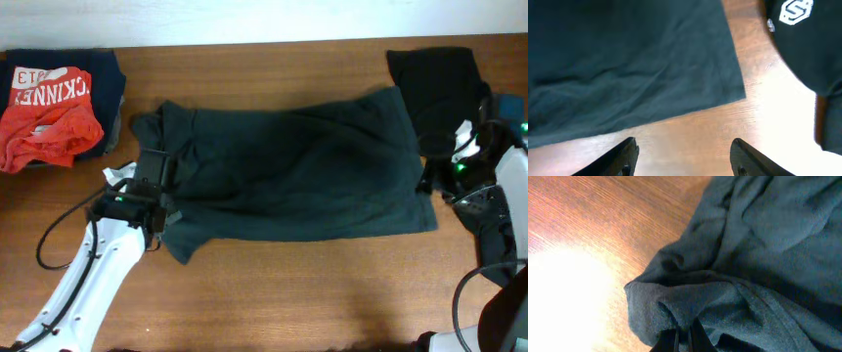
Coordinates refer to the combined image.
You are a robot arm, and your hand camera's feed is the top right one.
### Would you say the white logo at pixel (x=795, y=11) is left or right of the gripper?
right

### How much up-down offset separates the white logo at pixel (x=795, y=11) from the TCP's approach line in the tool frame, in cm? A rough figure will do. Leave out the unit. Count up as positive.
8

### how much further forward from the fingertips to the white logo at pixel (x=795, y=11)
Use cm. A rough figure will do. Leave out the unit.
8

